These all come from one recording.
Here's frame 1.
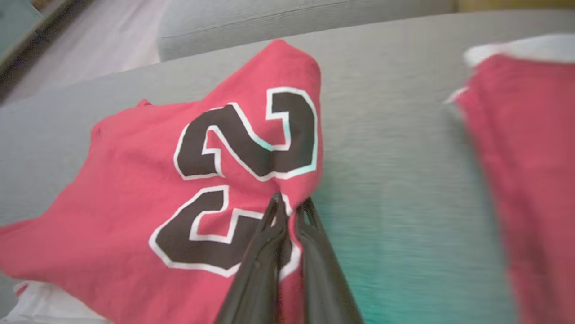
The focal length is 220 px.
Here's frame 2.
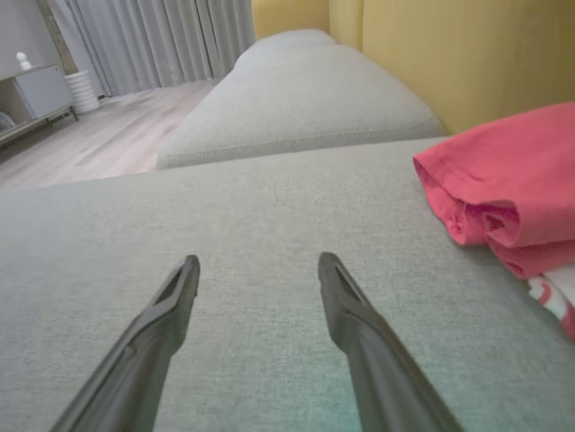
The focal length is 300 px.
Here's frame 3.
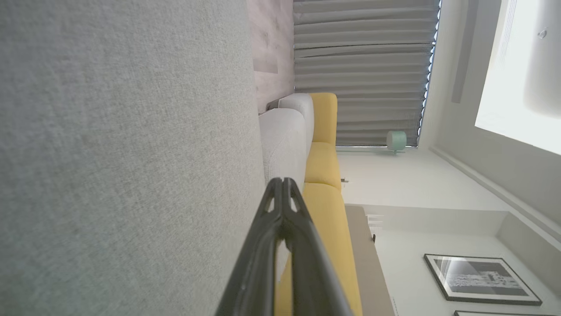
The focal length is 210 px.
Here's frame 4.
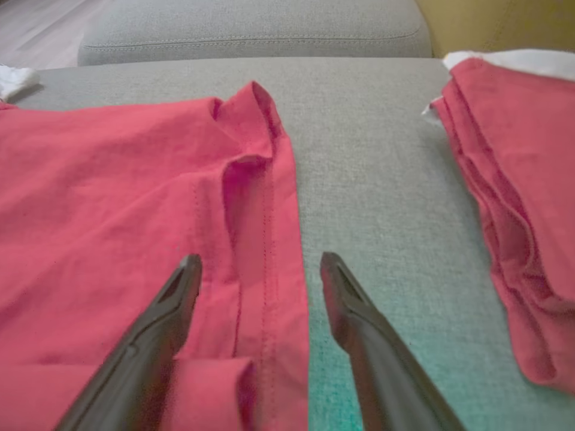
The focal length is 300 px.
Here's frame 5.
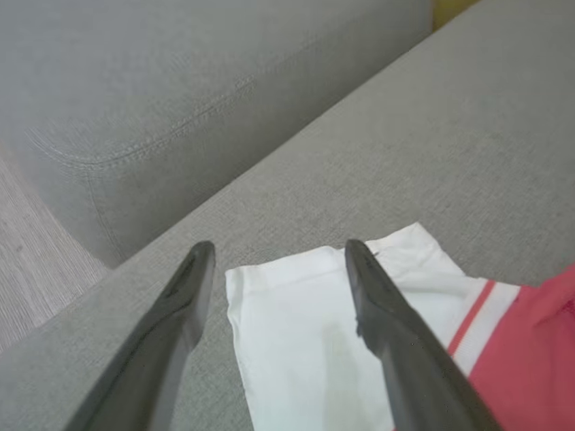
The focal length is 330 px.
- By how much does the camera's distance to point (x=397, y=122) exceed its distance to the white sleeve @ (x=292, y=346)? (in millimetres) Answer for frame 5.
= 90
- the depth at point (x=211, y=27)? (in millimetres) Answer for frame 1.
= 383
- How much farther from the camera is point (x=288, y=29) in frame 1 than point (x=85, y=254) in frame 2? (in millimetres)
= 135
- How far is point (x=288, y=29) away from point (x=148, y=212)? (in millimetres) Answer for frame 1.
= 356
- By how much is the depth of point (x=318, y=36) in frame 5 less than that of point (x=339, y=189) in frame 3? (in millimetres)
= 1409
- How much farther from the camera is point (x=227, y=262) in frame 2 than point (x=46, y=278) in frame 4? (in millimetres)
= 96
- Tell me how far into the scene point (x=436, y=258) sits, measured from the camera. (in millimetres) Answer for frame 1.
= 119
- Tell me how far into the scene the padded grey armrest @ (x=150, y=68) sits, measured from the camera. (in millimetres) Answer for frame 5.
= 311
